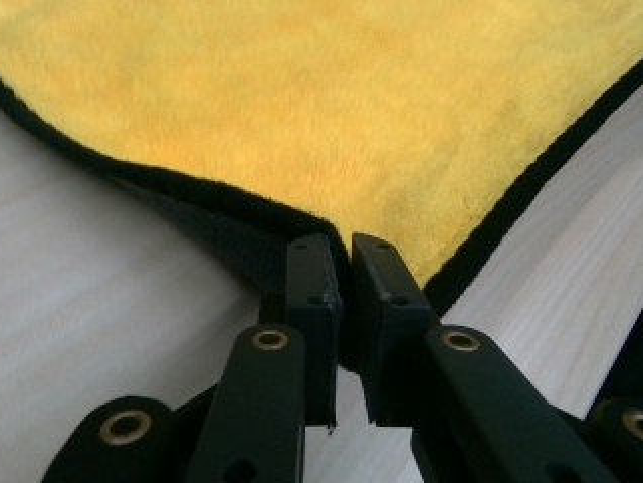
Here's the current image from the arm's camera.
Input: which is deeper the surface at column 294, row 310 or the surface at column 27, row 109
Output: The surface at column 27, row 109.
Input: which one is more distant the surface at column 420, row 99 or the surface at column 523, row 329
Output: The surface at column 420, row 99.
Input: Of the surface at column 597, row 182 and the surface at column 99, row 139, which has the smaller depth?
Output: The surface at column 99, row 139.
